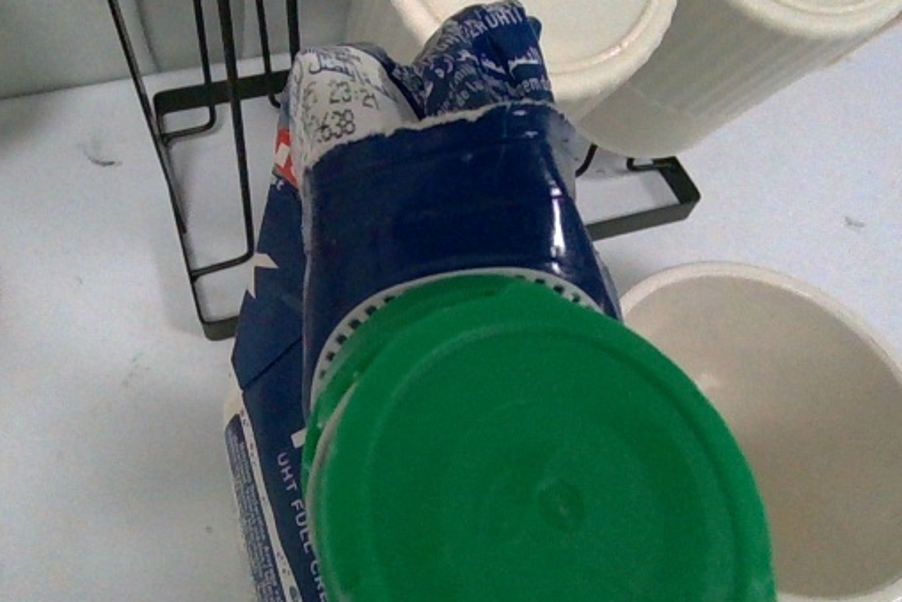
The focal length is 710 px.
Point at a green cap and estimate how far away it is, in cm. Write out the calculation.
Location: (537, 508)
Edges: (311, 478), (751, 478)
Size in pixels = 751 - 311 = 440 px
Real size ~ 3.6 cm
Distance from the camera = focal length * real size / size in pixels = 710 * 3.6 / 440 = 5.8 cm
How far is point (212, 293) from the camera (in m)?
0.282
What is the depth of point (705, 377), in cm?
24.2
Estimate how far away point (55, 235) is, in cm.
29.8
